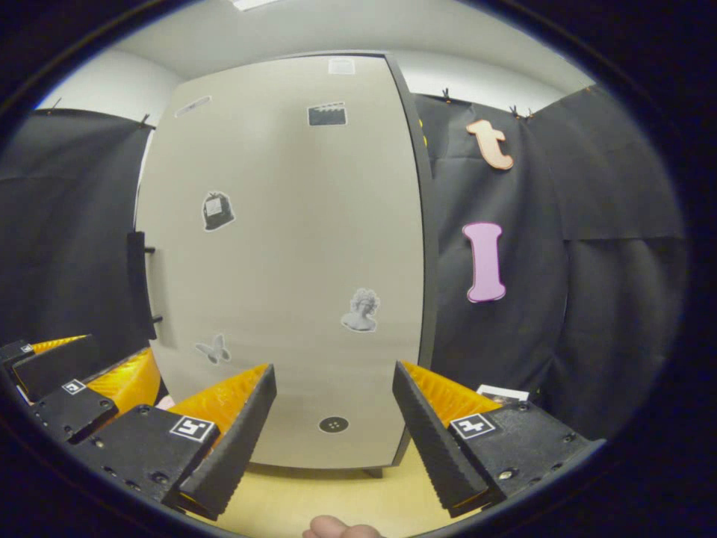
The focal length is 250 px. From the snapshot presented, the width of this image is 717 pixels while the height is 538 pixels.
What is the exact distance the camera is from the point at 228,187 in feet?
0.709

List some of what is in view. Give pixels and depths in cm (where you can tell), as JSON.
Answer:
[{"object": "handle", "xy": [137, 284]}, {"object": "small picture card", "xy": [502, 393], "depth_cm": 44.4}]

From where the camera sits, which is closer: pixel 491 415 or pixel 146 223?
pixel 491 415

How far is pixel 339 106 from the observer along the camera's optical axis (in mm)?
216

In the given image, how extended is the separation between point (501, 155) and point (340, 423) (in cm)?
108.5

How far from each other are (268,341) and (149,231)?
22.3cm

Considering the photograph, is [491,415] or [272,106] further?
[272,106]

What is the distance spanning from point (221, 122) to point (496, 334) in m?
0.919

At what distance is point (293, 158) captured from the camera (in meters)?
0.218

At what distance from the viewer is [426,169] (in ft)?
0.747

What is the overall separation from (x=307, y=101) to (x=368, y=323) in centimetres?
29.8

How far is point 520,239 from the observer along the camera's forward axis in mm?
717

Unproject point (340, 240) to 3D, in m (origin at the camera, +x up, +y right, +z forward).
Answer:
(0.031, -0.017, 0.227)

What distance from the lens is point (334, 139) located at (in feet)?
0.716

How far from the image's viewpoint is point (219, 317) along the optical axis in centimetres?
22.7

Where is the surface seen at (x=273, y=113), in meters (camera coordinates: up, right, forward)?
(0.211, -0.092, 0.212)

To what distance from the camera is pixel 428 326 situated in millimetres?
241
